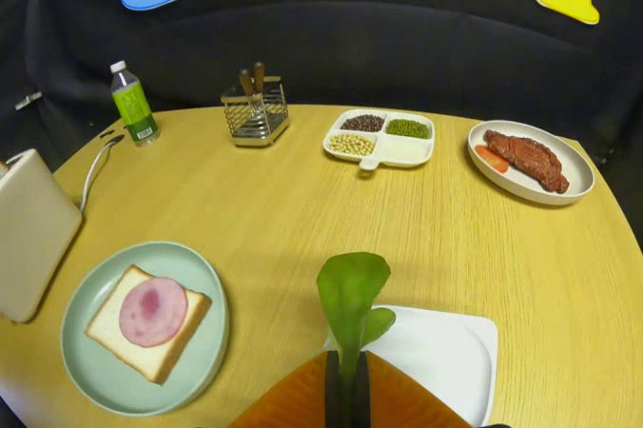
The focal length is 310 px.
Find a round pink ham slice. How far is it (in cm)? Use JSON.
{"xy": [154, 302], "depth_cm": 24.2}
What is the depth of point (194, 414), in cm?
19.4
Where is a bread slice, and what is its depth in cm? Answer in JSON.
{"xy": [154, 359], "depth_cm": 20.5}
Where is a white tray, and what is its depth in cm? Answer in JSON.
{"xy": [399, 150], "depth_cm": 42.7}
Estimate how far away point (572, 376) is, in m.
0.202
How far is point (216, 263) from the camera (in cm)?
31.0
